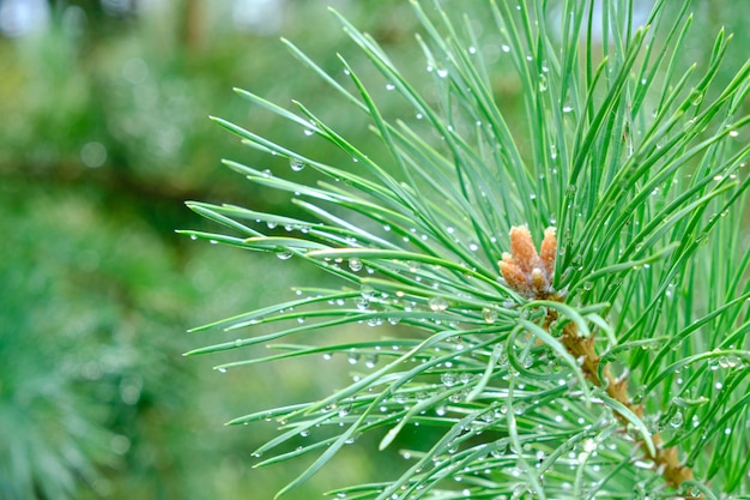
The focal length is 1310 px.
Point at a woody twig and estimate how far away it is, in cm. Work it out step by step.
Pixel: (579, 347)
Edges: (512, 229), (694, 498)
Apparent size = √((694 − 512)² + (498 − 229)²) = 325 px
True size ≈ 6.4 cm
Distance from the camera = focal length × true size ÷ apparent size = 1310 × 6.4 ÷ 325 = 25.8 cm
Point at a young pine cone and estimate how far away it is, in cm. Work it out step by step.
Pixel: (530, 263)
Edges: (526, 227), (532, 297)
Apparent size = √((532 − 526)² + (297 − 227)²) = 70 px
True size ≈ 1.4 cm
Distance from the camera = focal length × true size ÷ apparent size = 1310 × 1.4 ÷ 70 = 26.2 cm
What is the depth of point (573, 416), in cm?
29.5
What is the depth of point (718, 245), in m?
0.291
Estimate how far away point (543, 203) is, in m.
0.278
